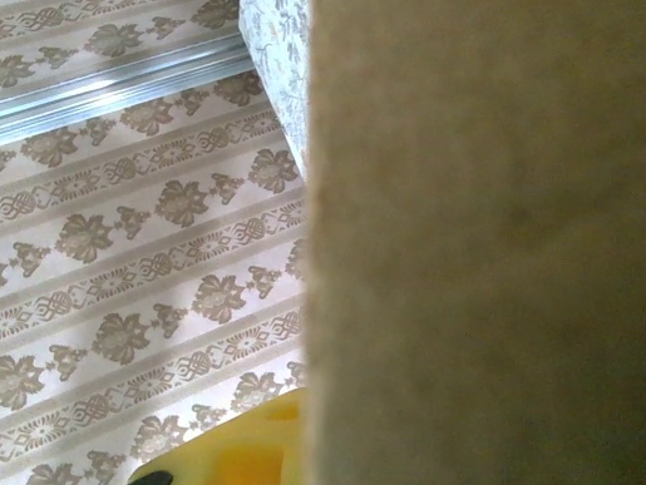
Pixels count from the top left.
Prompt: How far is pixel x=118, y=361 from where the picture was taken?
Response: Looks like 63.3cm.

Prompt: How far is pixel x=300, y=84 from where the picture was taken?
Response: Looks like 49.4cm.

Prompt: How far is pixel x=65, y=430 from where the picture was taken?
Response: Looks like 61.0cm.

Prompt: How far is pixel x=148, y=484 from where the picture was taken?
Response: Looks like 6.1cm.

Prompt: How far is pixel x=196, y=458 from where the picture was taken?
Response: Looks like 6.7cm.

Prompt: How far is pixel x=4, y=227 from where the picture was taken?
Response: Looks like 62.7cm.

